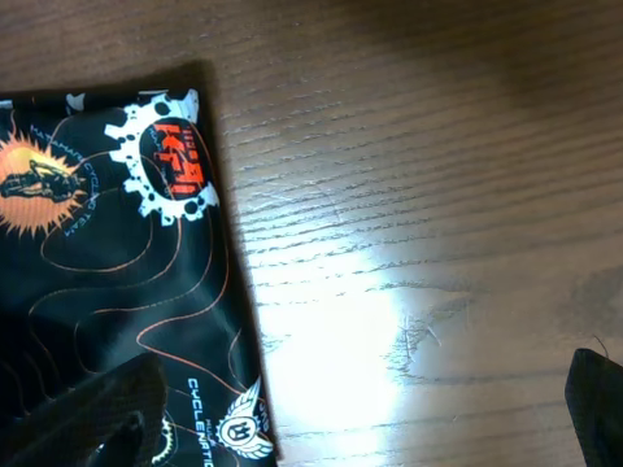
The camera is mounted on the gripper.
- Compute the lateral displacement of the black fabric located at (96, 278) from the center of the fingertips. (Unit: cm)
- Probably 10.3 centimetres left.
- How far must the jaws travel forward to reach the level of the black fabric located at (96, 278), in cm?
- Approximately 6.8 centimetres.
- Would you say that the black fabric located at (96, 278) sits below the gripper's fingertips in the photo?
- No.
